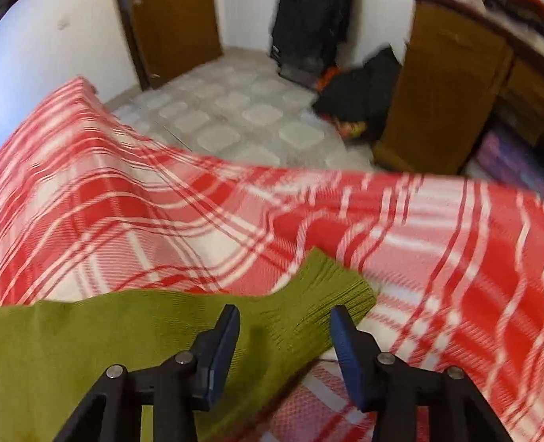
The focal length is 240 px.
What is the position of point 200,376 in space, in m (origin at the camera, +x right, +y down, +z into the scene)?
(-0.024, 0.050, 0.066)

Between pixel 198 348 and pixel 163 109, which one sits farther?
pixel 163 109

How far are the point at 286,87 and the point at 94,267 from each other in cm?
164.2

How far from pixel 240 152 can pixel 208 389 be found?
1.132 metres

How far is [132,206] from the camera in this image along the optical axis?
209 mm

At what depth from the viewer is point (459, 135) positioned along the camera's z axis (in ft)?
1.911

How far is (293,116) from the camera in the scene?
1279mm

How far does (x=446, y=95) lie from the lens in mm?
532

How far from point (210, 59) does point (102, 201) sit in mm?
2305

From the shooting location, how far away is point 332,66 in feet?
3.869

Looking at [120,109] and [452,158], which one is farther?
[120,109]

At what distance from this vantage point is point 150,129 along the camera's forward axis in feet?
4.339

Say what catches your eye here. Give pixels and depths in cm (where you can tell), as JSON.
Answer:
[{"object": "tiled floor", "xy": [241, 110], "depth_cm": 135.0}, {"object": "wooden cabinet", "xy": [438, 86], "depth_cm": 53.2}, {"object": "plaid cover", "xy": [478, 272]}]

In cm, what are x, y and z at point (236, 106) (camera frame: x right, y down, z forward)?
(-22.3, -70.7, 138.2)

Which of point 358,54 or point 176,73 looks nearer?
point 358,54

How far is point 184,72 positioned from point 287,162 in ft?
5.096

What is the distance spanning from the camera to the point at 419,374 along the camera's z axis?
59mm

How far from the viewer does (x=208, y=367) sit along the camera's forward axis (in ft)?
0.228
